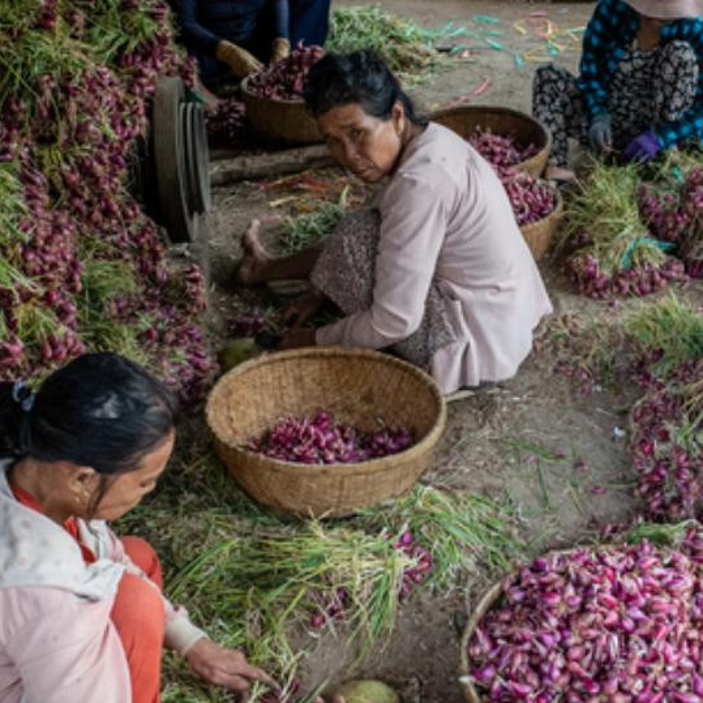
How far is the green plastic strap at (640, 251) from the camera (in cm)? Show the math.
Edges: (618, 262), (672, 255)
Actual span ≈ 20.6 cm
Apparent span = √((672 − 618)² + (262 − 255)²) = 54 px
Focal length ≈ 1130 px
Distance = focal length × actual span ÷ apparent span = 1130 × 20.6 ÷ 54 = 431.1 cm
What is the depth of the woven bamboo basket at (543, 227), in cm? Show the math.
Edges: (520, 231), (563, 206)
Actual span ≈ 18.7 cm
Apparent span = √((563 − 520)² + (231 − 206)²) = 50 px
Distance = focal length × actual span ÷ apparent span = 1130 × 18.7 ÷ 50 = 422.6 cm
